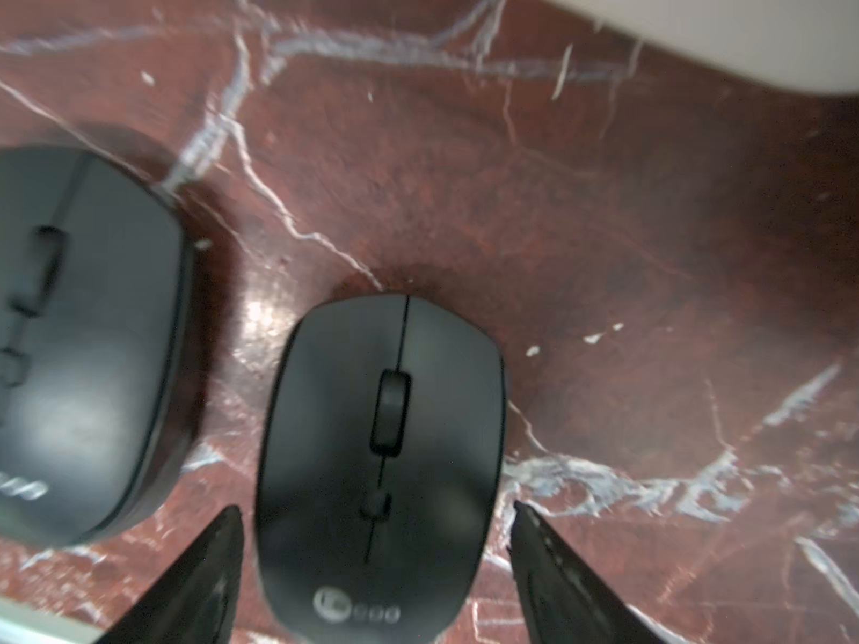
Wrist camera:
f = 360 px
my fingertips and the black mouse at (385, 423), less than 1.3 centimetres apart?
no

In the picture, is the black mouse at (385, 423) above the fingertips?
yes

